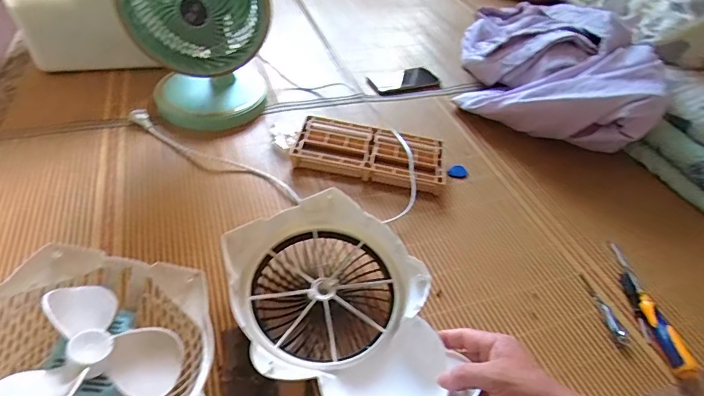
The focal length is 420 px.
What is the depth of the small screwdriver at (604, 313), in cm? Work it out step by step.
Edges: (581, 273), (625, 346)
Physical size across the view ~ 11.9 cm
Size in pixels = sqrt((625 - 581)**2 + (346 - 273)**2) = 85 px
Distance = focal length * physical size / size in pixels = 420 * 11.9 / 85 = 58.8 cm
